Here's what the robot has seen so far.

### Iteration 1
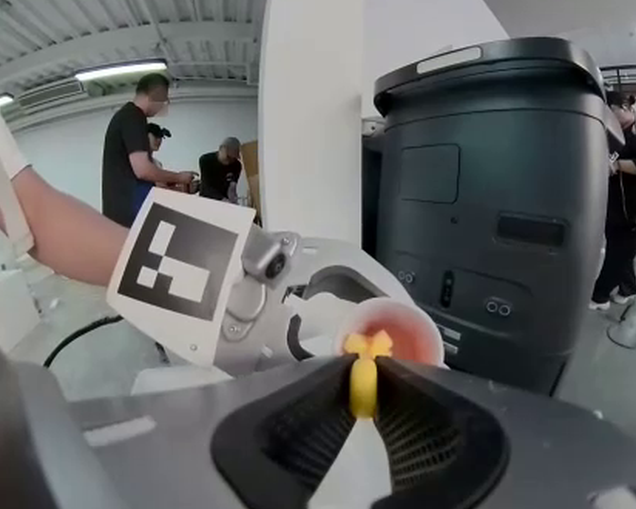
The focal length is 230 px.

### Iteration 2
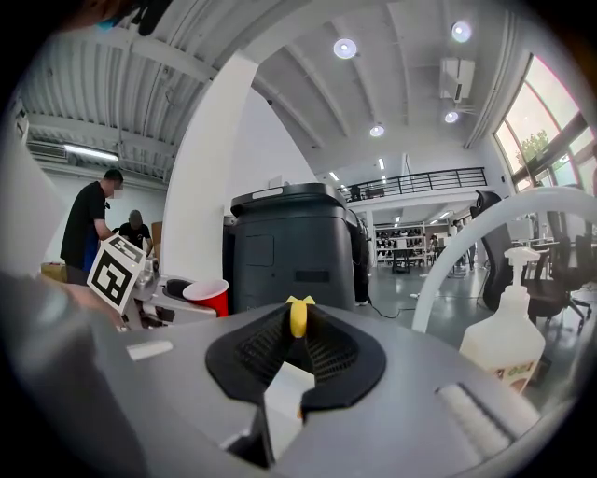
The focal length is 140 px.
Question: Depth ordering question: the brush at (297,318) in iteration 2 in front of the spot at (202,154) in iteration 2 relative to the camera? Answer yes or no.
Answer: Yes

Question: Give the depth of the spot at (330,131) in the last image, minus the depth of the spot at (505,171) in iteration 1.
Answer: 456.5 cm

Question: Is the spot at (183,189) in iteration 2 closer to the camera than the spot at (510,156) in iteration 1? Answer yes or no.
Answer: No

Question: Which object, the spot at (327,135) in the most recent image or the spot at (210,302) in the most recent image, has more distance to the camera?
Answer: The spot at (327,135) in the most recent image

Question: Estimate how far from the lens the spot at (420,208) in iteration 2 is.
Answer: Roughly 435.4 cm

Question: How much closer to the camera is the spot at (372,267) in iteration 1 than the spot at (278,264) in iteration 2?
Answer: 33.7 cm

